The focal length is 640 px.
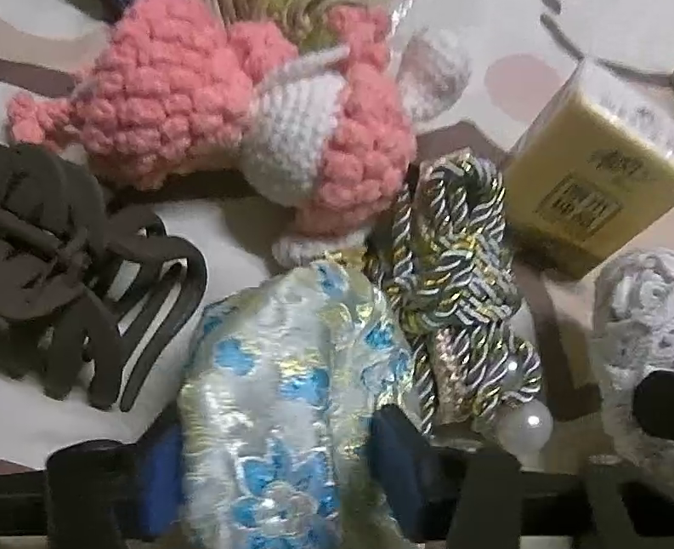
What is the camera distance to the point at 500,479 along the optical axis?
0.09 metres

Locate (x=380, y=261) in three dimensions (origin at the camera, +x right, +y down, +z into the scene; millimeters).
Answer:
(14, -4, 203)

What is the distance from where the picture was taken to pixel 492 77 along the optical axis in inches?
10.72

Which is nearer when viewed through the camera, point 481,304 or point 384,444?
point 384,444

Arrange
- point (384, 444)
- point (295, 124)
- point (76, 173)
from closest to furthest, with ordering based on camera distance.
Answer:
1. point (384, 444)
2. point (76, 173)
3. point (295, 124)

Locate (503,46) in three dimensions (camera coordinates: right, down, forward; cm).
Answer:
(8.1, -10.8, 28.3)

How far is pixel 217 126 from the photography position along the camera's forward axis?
0.18m

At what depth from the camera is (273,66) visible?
18.6 centimetres

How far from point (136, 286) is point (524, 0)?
0.804 feet

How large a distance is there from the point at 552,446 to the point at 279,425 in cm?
13.0

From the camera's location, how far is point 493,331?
198mm

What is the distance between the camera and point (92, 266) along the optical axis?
161 mm

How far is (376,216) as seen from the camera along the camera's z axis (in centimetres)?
20.3

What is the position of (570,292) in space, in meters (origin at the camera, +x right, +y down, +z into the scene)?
(0.094, 0.007, 0.243)

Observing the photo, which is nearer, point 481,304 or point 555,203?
point 481,304

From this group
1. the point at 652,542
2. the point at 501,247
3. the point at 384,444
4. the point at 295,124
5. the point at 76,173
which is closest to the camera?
the point at 652,542

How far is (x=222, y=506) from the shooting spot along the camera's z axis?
0.405 feet

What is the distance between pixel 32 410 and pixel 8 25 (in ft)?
0.50

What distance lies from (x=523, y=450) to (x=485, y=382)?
0.03 m

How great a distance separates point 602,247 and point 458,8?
0.447 feet

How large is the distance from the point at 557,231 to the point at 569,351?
0.154 ft

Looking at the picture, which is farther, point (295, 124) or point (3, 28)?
point (3, 28)

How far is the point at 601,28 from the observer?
0.32 meters
